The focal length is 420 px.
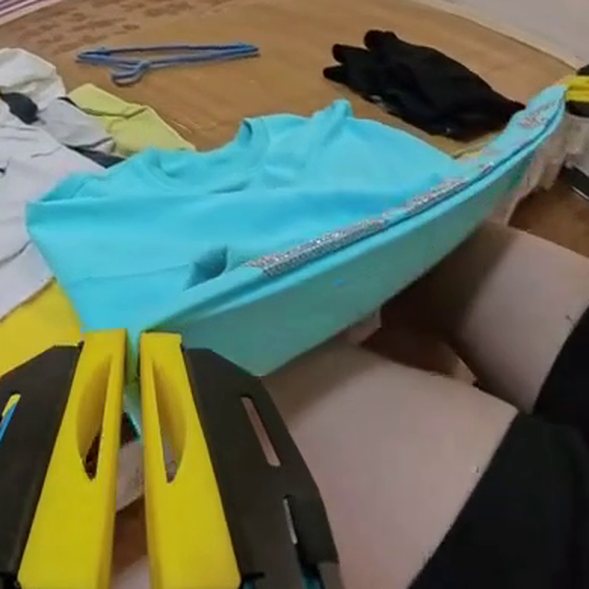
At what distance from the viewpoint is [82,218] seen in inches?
14.79

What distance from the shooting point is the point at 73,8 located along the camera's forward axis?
1.37m

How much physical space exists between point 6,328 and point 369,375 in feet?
1.02

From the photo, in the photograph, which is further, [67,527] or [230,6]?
[230,6]

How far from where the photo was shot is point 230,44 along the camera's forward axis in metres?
0.89

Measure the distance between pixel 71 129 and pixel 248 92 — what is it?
335 millimetres

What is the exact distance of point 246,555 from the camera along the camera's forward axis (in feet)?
0.21

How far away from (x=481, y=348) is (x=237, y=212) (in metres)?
0.28

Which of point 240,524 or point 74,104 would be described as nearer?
point 240,524

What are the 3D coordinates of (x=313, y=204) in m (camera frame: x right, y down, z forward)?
(0.022, -0.093, 0.449)

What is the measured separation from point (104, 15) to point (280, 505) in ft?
5.47

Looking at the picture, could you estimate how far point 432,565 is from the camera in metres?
0.22

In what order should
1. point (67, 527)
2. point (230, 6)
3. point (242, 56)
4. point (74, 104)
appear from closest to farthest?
1. point (67, 527)
2. point (74, 104)
3. point (242, 56)
4. point (230, 6)

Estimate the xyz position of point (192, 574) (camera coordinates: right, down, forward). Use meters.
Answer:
(-0.014, 0.045, 0.058)

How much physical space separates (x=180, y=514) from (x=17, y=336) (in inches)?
12.93

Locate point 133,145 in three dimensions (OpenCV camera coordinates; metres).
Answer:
(-0.221, -0.222, 0.570)

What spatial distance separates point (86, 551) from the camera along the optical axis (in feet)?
0.18

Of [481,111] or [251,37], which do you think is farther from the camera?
[251,37]

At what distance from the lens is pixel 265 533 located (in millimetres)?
68

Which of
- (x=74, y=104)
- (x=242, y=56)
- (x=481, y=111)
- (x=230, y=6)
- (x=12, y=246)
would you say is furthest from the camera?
(x=230, y=6)

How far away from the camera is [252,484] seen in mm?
77

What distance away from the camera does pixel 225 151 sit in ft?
1.79

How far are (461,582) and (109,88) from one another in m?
0.91
